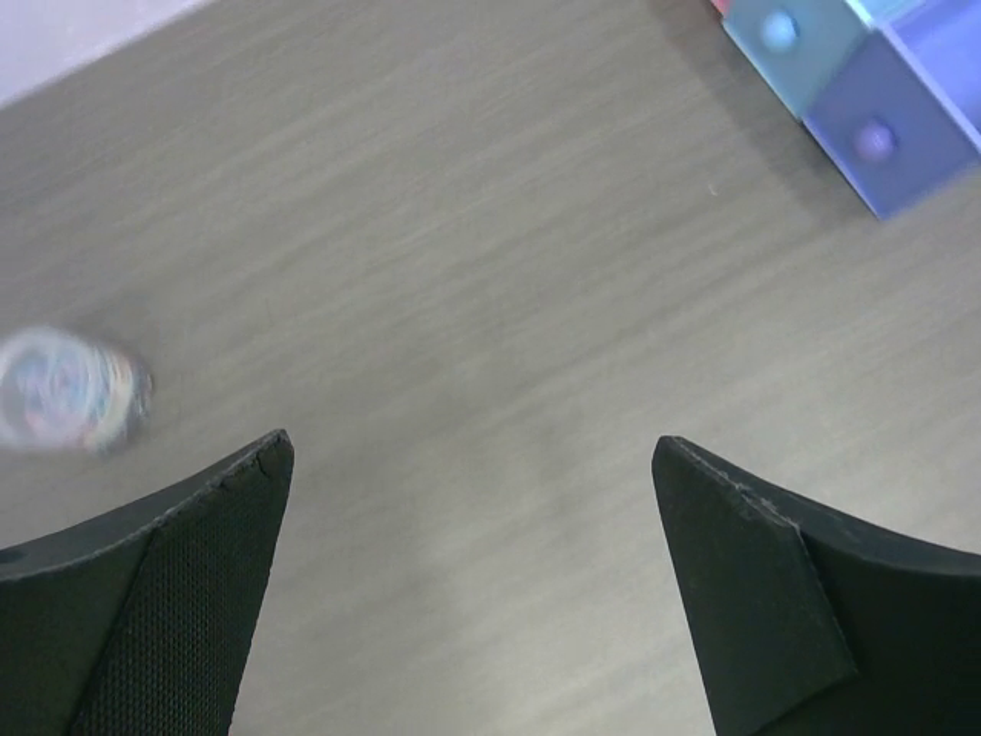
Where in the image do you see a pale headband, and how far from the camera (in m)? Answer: I can't tell, because I don't see any pale headband.
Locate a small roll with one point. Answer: (69, 391)
